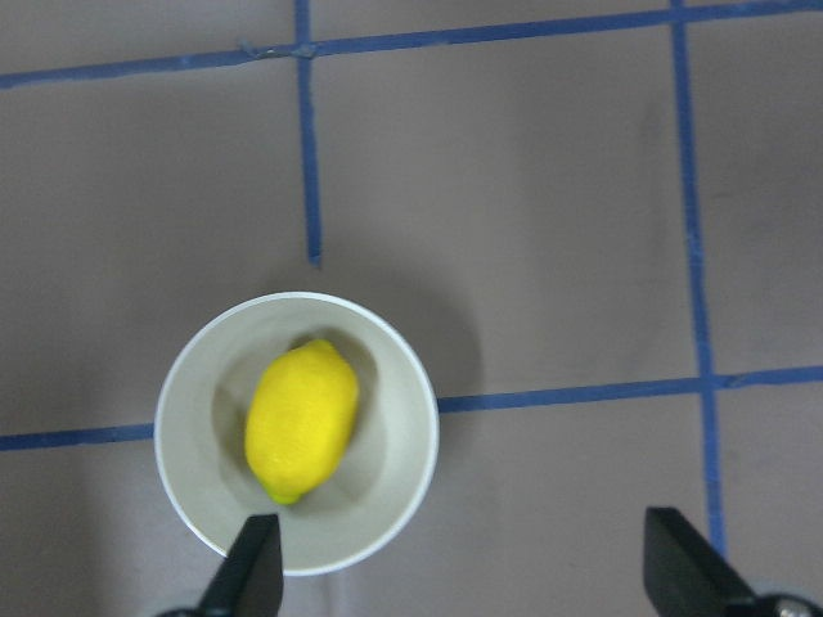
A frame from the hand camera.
**Question:** Can the hand, opened 30 millimeters, get around the lemon at column 304, row 404? Answer yes or no.
**Answer:** No.

**Question:** Need the lemon at column 304, row 404's length. Report lengths in millimetres.
**Answer:** Approximately 97 millimeters.

